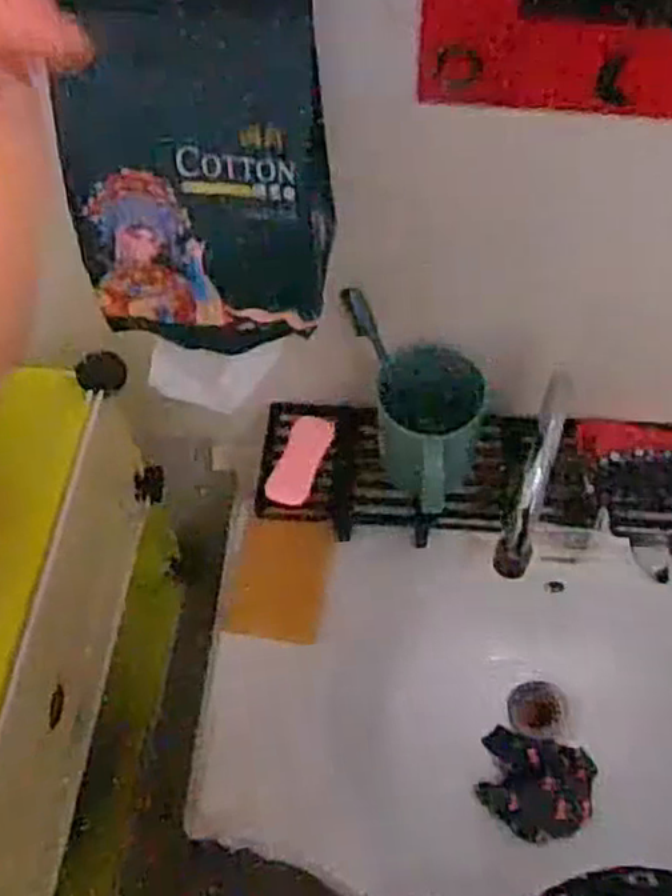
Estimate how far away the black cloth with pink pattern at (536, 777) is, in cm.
80.9
